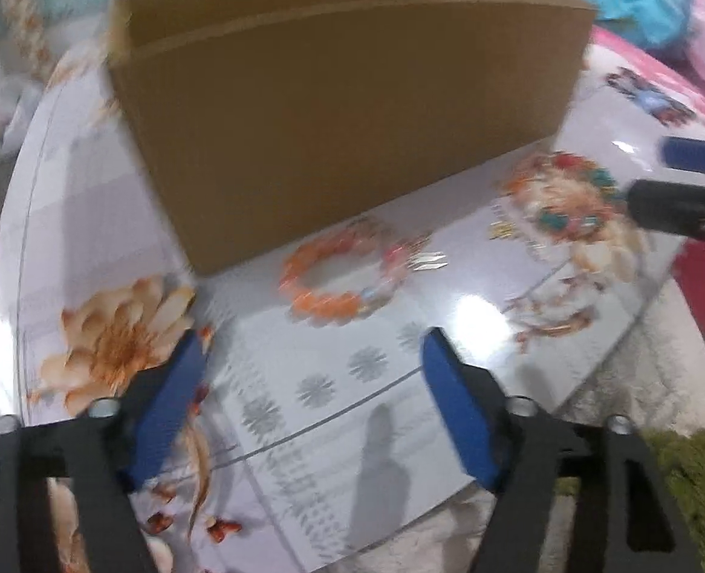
[INFO] estimated depth of pixel (332, 513): 11.9 centimetres
[INFO] pixel (137, 332) depth: 15.2 centimetres
[INFO] sensor-to-pixel (228, 6) distance: 23.7 centimetres
[INFO] pixel (393, 147) camera distance: 17.5 centimetres
[INFO] depth difference (pixel (106, 239) farther than pixel (306, 148)): 3.2 centimetres
[INFO] pixel (542, 212) range from camera: 20.6 centimetres
